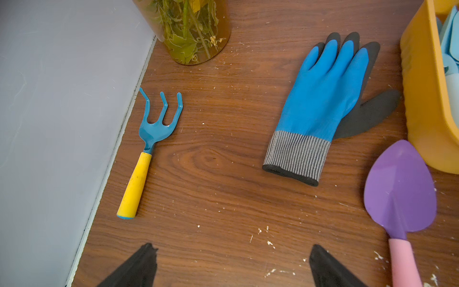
Gripper-frame vertical error to the blue fabric glove seen at <324, 96>? Answer in cm.
You need 5.3 cm up.
Which way to the pink handle seen at <405, 274> from the tool tip, left or right?
Right for the pink handle seen at <405, 274>.
What is the depth gap between the gripper fingertips and the pink handle seen at <405, 274>, along the approach direction only? Answer in cm.
3.4 cm.
In the wrist cam view, is the yellow box seen at <418, 43> up or down from where the gripper points, and by how much? Answer in cm.
You need 11.6 cm up.
fingertips to the shovel seen at <399, 196>, forward component along the gripper's pointing direction only? Answer in cm.
Roughly 9.2 cm ahead of the tips.
In the photo, does the shovel seen at <399, 196> appear to the left of the hand?
nope
